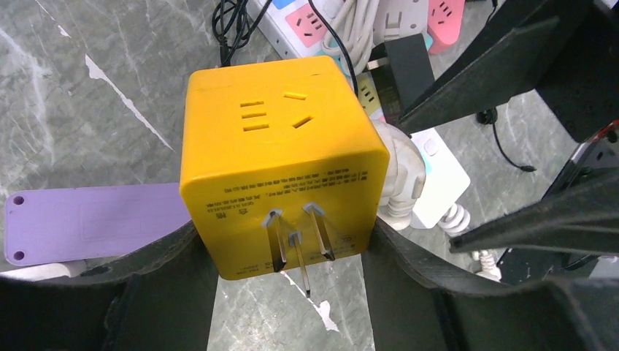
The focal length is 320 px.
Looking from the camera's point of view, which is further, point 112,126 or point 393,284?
point 112,126

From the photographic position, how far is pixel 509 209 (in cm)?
39.0

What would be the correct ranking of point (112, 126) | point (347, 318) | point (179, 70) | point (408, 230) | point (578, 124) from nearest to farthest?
point (578, 124) → point (112, 126) → point (179, 70) → point (347, 318) → point (408, 230)

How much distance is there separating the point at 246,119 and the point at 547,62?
151mm

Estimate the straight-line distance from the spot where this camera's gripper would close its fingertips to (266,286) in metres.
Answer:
0.161

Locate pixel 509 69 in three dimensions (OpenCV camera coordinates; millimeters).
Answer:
(94, -50, 146)

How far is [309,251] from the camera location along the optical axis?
0.388 feet

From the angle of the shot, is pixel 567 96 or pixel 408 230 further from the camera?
pixel 408 230

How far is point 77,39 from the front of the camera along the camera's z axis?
254 mm

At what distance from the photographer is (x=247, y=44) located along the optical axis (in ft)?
0.984

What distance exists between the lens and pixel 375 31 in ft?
1.032

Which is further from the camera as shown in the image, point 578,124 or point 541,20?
point 578,124

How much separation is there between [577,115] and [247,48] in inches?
10.14

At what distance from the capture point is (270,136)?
90 mm

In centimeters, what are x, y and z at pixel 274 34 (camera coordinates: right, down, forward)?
(-3.2, -13.1, 28.9)

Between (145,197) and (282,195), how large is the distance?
179 millimetres

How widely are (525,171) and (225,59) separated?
38.8 cm

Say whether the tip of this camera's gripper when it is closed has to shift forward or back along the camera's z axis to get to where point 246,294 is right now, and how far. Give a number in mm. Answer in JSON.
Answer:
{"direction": "forward", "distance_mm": 129}

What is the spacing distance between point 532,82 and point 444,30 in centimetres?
21.4

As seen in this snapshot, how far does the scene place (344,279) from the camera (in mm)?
310

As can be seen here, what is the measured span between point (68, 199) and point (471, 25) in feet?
1.526

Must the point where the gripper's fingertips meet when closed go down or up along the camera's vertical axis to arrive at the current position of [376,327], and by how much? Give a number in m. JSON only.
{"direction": "down", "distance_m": 0.037}

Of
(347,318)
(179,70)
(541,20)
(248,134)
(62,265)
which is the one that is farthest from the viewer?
(347,318)

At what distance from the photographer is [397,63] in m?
0.270

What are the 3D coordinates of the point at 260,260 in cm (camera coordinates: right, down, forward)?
(-1.8, 3.1, 11.6)

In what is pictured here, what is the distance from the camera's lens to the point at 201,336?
0.108m

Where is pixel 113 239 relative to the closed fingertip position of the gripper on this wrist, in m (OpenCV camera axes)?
(-0.133, 0.027, 0.073)
